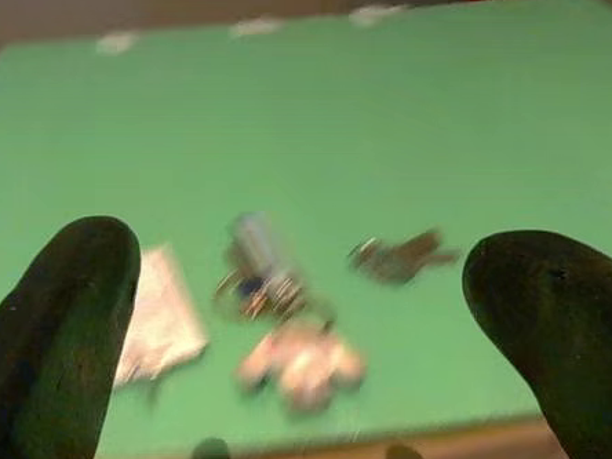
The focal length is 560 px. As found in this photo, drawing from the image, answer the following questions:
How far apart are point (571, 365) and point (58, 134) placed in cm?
41.6

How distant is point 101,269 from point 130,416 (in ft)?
0.590

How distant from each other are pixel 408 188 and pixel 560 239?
10.43 inches

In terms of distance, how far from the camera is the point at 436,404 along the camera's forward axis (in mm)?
245

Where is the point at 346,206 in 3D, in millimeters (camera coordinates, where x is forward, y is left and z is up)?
(341, -23, 14)

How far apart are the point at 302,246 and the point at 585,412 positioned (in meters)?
0.239

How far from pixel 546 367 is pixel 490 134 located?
33.6 cm

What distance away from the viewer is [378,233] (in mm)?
322

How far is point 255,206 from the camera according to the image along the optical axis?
342 mm

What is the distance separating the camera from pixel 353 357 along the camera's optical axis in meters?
0.246

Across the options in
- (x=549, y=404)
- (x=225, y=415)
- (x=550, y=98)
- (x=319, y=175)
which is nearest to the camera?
(x=549, y=404)

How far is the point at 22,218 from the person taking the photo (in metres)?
0.340

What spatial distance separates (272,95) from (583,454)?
40.1 cm

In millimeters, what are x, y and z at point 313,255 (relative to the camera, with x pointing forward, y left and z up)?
(309, -3, -14)

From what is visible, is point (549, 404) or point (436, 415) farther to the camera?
point (436, 415)

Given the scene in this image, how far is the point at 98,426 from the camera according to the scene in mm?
79

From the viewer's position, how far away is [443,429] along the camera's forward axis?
0.240 m

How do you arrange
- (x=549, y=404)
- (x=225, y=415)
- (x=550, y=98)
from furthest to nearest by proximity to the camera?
1. (x=550, y=98)
2. (x=225, y=415)
3. (x=549, y=404)

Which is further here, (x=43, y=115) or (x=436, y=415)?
(x=43, y=115)

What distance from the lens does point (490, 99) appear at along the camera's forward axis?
43.7 centimetres

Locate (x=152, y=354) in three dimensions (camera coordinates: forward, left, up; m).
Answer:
(0.258, 0.072, -0.058)

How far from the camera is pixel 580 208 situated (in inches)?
13.28

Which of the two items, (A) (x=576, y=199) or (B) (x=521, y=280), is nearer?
(B) (x=521, y=280)
